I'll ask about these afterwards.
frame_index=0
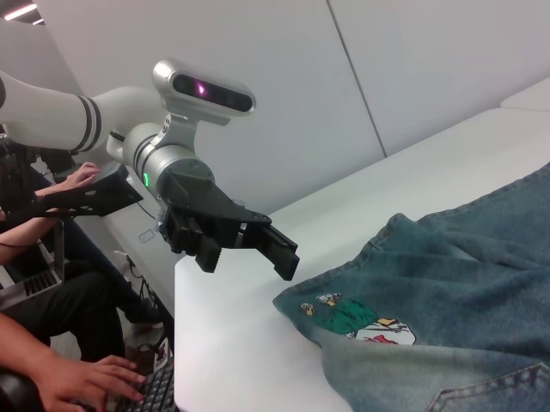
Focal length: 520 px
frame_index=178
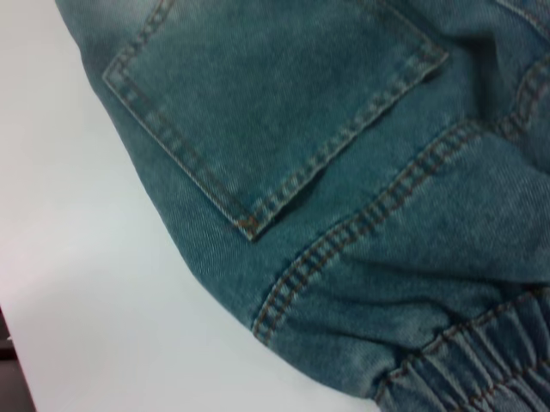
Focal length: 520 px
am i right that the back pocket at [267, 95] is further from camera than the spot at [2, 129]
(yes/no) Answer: no
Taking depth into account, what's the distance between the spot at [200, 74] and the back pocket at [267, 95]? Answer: 1.6 in
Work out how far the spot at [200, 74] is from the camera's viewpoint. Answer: 10.6 in
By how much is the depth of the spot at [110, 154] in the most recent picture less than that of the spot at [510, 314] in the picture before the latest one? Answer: 3.9 in
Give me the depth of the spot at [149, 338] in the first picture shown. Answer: 84.5 in
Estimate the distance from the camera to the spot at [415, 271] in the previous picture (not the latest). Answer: 19.2 in
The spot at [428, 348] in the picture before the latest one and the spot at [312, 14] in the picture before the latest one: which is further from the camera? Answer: the spot at [312, 14] in the picture before the latest one
